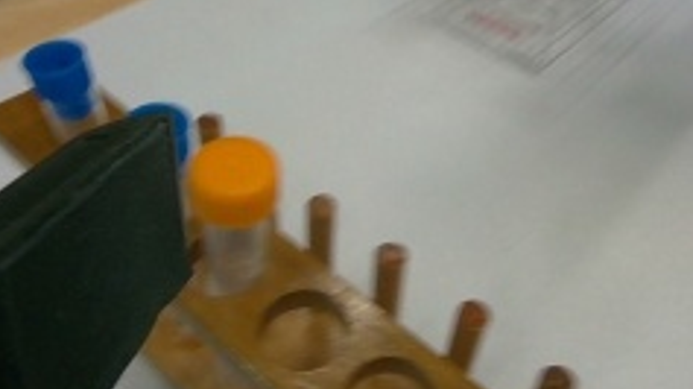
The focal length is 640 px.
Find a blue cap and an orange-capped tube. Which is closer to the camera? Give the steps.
Blue cap: at (54, 62), depth: about 17.9 cm
Orange-capped tube: at (235, 176), depth: about 14.7 cm
Comparison: 14.7 < 17.9
Closer to the camera: orange-capped tube
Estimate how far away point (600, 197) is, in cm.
32.1
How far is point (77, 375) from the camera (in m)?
0.07
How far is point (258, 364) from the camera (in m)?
0.15
